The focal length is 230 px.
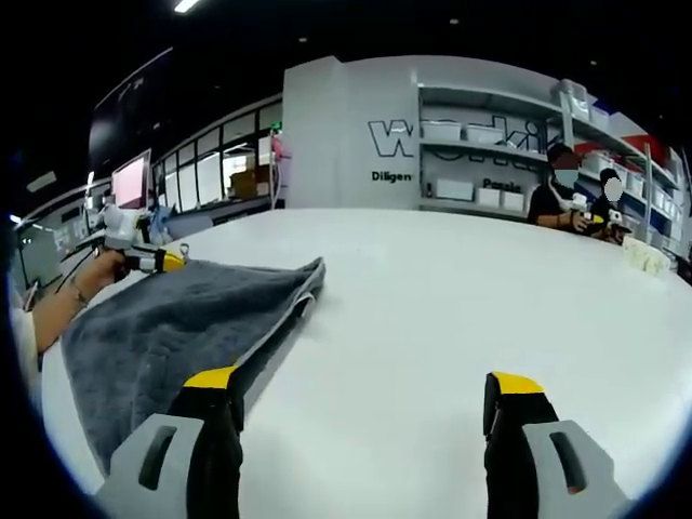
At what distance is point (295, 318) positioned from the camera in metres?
0.214

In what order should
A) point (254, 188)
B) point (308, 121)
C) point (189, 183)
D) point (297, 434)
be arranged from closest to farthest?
point (297, 434) → point (308, 121) → point (254, 188) → point (189, 183)

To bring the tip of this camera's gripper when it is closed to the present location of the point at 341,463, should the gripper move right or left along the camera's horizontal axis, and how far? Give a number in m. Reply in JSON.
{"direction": "left", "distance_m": 0.021}

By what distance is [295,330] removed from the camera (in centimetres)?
21.1

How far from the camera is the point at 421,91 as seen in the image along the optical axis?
1581 millimetres

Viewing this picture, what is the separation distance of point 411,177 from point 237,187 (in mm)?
2490

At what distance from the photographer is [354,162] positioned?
8.104 feet

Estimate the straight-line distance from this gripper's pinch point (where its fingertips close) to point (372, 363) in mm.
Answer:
46

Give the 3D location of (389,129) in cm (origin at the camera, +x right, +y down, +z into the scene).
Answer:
(34.5, -160.7, 223.4)

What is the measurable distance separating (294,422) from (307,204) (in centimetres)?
278.9

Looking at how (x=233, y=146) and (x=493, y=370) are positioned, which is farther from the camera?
(x=233, y=146)

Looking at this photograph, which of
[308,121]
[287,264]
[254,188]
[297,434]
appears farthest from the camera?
[254,188]

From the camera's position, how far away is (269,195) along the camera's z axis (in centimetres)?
269.0

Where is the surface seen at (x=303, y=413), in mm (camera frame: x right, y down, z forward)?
(-37, 93, 125)

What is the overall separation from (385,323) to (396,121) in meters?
2.646

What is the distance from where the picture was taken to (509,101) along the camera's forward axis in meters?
1.342

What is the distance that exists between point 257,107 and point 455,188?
3.378 meters

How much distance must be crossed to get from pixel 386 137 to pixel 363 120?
0.348 meters

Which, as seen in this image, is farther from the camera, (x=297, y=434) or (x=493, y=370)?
(x=493, y=370)

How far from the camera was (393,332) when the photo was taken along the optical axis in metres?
0.206

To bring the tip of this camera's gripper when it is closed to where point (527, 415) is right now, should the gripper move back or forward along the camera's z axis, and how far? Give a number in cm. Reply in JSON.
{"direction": "back", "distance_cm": 6.8}

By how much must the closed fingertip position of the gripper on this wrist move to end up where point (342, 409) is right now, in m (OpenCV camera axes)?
(-0.023, 0.035, 0.002)

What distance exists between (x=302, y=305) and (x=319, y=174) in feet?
8.694

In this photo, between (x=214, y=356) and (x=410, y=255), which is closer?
(x=214, y=356)

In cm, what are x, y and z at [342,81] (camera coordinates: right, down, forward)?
(-20.7, -227.2, 205.4)

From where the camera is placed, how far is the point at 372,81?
6.611 feet

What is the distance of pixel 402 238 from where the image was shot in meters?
0.516
